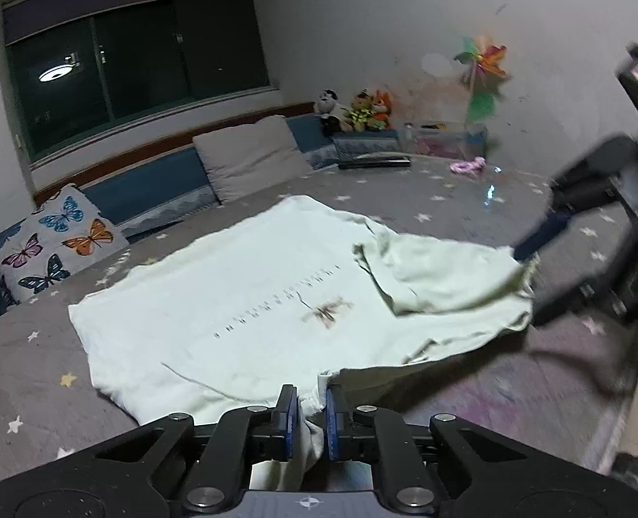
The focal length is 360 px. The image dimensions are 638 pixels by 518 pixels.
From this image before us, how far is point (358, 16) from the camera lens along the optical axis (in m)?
1.872

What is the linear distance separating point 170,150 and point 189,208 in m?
0.517

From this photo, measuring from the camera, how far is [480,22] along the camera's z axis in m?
1.336

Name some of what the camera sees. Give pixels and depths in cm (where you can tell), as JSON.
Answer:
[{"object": "pale green shirt", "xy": [259, 305], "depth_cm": 33.4}, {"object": "butterfly pillow", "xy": [56, 242], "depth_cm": 128.2}, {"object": "dark window", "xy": [139, 64]}]

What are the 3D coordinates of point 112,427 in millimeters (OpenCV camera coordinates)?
(-155, 120, 215)

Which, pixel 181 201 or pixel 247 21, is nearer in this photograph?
pixel 181 201

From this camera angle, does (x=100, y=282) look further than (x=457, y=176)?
No

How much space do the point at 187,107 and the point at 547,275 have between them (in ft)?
8.698

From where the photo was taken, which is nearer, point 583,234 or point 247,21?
point 583,234

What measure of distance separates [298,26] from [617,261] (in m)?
2.768

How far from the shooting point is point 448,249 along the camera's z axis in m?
0.339

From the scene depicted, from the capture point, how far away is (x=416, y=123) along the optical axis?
1.910 metres

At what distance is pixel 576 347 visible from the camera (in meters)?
0.213

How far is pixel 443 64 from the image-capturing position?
1.632 m

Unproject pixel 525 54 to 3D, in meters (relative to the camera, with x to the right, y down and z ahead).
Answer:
(0.924, -0.965, 1.250)

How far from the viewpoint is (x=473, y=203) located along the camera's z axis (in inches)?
19.50

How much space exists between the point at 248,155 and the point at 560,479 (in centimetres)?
200.7

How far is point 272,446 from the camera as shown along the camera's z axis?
94 mm
